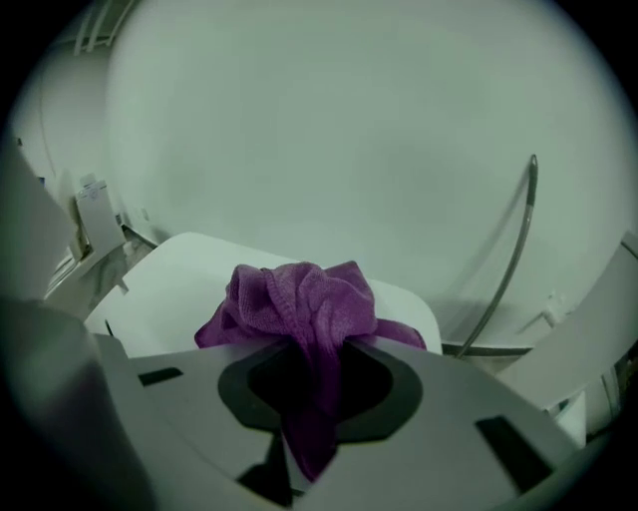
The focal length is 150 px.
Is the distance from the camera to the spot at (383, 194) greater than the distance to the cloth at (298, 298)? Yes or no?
Yes.
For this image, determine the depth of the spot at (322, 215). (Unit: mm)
The depth is 381 millimeters.
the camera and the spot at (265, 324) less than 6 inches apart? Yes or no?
Yes.
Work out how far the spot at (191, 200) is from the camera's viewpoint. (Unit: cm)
Depth: 50.3 centimeters.
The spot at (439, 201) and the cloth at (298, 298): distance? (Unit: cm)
Looks like 35.7 centimeters.
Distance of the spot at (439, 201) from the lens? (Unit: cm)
It's roughly 26.9 centimeters from the lens.
